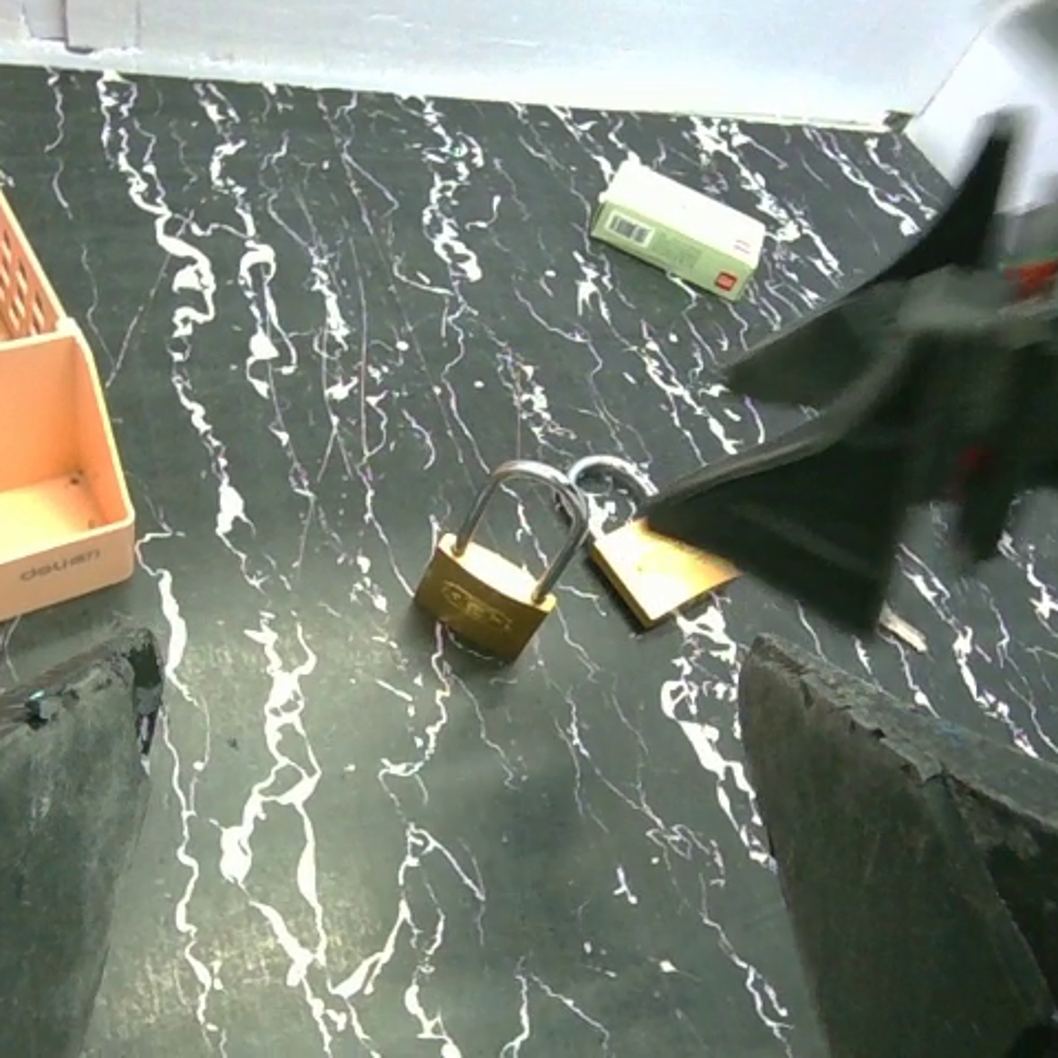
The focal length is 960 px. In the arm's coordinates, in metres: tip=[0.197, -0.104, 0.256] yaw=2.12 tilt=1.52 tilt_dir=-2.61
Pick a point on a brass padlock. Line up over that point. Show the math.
Brass padlock: at (486, 596)
Going straight down, the gripper lands at: (254, 981)
Offset right in the picture ~ 0.077 m
Offset up in the picture ~ 0.156 m
Picture right, in the arm's axes = (cos(yaw), sin(yaw)) = (cos(2.12), sin(2.12)) = (-0.522, 0.853)
Picture up, in the arm's axes = (-sin(yaw), cos(yaw)) = (-0.853, -0.522)
Move = offset right * picture right + offset up * picture up = 0.077 * (-0.522, 0.853) + 0.156 * (-0.853, -0.522) = (-0.173, -0.016) m
Target = tip + move = (0.197, -0.104) + (-0.173, -0.016) = (0.024, -0.120) m
Distance to move = sqrt((-0.173)**2 + (-0.016)**2) = 0.174 m
Lined up already (within 0.02 m)? 0.174 >= 0.02, so no
